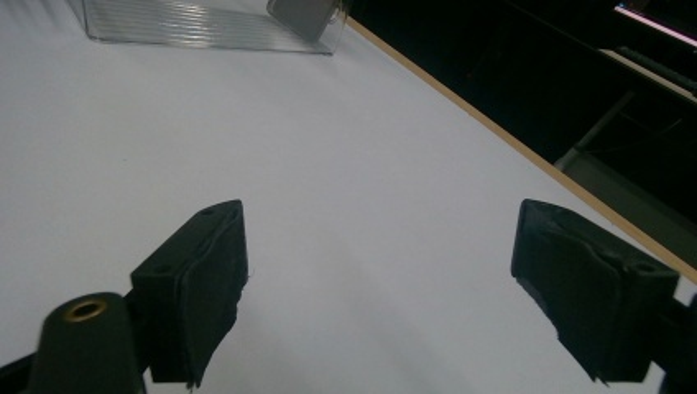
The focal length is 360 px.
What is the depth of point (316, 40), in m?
0.42
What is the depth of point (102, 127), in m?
0.21
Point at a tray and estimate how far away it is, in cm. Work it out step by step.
Pixel: (198, 25)
Edge pixels: (84, 27), (327, 27)
Size in pixels = 327 - 84 = 243 px
True size: about 23.6 cm
Distance = focal length * true size / size in pixels = 360 * 23.6 / 243 = 35.0 cm
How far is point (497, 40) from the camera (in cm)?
140.4
